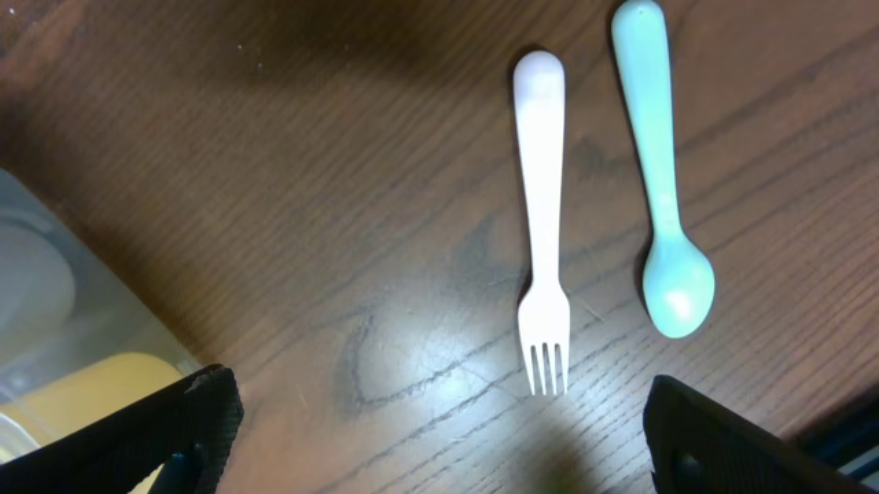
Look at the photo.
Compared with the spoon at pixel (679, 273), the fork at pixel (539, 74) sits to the left in the photo.
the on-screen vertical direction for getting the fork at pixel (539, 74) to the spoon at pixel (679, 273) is down
